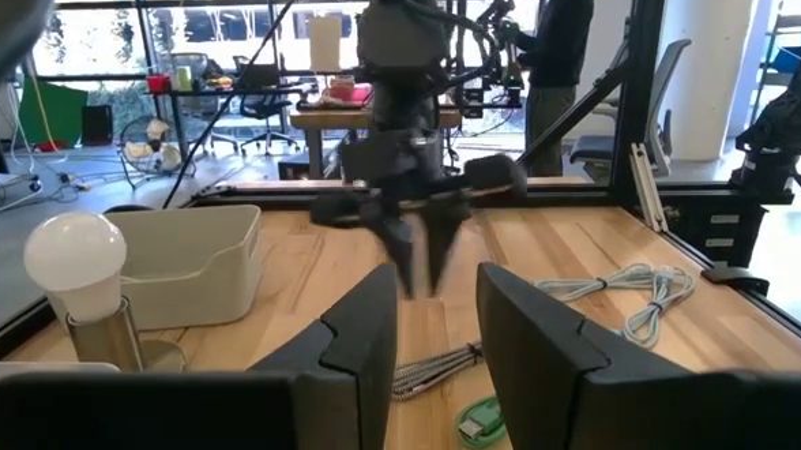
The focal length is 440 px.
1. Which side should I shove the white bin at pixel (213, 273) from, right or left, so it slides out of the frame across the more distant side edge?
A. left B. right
A.
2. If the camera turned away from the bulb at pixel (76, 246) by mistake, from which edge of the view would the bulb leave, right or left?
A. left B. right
A.
